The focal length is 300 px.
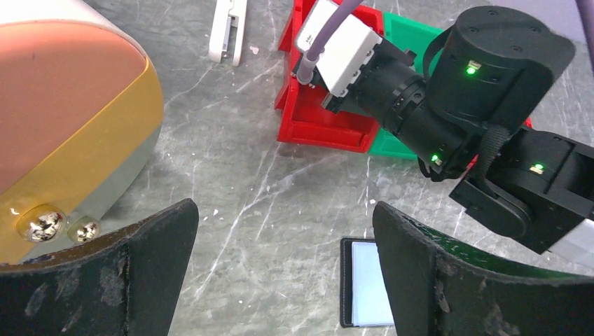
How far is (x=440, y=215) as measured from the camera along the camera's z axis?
0.441 meters

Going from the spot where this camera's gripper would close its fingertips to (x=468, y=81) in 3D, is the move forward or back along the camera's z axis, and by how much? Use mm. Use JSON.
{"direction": "forward", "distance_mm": 46}

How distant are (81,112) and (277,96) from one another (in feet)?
0.845

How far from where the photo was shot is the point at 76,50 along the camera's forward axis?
127mm

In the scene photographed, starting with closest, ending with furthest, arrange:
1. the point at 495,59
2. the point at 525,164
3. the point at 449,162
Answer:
the point at 495,59 < the point at 525,164 < the point at 449,162

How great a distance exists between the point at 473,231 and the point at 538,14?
0.512 m

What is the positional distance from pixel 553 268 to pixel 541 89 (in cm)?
46.0

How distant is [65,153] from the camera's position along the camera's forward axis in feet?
0.543

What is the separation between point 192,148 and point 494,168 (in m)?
0.299

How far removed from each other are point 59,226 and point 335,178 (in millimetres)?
296

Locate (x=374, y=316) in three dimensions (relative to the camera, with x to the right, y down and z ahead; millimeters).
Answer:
(95, 179, 366)

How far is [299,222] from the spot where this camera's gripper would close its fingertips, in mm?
227

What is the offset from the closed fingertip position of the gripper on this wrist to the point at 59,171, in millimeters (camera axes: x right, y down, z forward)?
(-130, -17, 22)

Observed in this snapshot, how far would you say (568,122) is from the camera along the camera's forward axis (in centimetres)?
59.4

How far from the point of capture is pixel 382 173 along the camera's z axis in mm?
426

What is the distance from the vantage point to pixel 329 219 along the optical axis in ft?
1.262

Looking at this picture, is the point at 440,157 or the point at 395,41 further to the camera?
the point at 395,41

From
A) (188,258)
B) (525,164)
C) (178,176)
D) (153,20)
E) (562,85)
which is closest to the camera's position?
(188,258)

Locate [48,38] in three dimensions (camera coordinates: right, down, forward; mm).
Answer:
(-95, -50, 114)

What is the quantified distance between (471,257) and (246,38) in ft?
1.320

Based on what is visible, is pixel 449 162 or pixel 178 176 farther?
pixel 178 176

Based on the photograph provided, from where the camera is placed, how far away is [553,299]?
47 mm

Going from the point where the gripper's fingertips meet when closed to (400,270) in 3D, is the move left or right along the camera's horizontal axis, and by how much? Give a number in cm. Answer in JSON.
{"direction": "right", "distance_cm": 4.4}

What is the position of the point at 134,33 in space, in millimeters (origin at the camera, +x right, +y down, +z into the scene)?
(-196, -166, 363)

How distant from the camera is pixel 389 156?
1.347 ft

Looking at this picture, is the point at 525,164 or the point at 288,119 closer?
the point at 525,164

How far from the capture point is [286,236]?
1.189 feet
